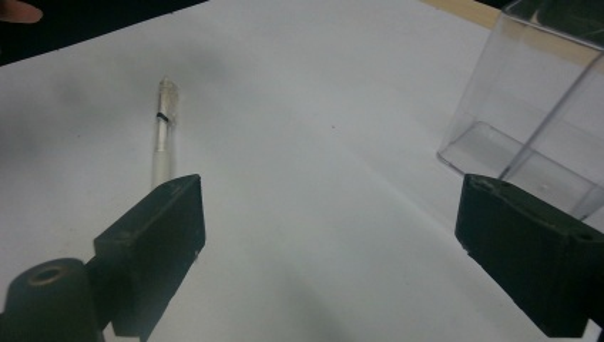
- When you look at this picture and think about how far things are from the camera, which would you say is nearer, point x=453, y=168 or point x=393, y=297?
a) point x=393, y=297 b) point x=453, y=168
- a
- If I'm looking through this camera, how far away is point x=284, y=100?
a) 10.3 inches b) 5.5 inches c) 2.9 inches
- a
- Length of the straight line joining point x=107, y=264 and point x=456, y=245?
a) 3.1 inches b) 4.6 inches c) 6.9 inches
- c
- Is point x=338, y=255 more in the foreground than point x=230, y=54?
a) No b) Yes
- b
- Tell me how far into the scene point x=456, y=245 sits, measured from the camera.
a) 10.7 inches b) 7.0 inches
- b
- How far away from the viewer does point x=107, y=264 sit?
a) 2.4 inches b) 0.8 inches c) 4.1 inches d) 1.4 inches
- a
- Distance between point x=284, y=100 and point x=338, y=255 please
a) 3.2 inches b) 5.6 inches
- b
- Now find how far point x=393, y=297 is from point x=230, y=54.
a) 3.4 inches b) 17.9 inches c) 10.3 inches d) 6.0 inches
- c
